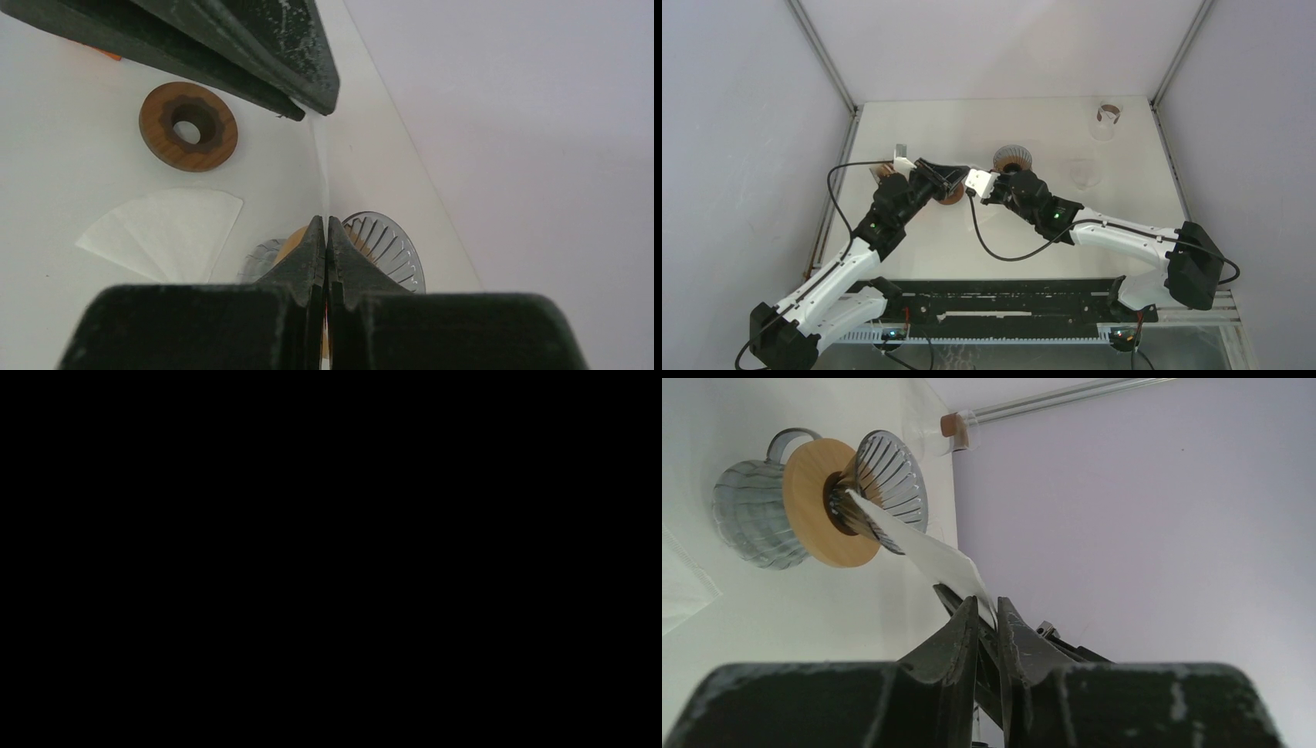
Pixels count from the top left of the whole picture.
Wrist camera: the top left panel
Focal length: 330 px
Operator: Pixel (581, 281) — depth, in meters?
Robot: 0.544
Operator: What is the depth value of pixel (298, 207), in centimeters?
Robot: 43.6
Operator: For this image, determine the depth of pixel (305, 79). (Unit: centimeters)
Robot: 9.4
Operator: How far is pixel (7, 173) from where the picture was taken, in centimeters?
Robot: 26.3
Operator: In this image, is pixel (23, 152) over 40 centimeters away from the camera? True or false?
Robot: False.
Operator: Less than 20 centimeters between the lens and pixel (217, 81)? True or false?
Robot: True.
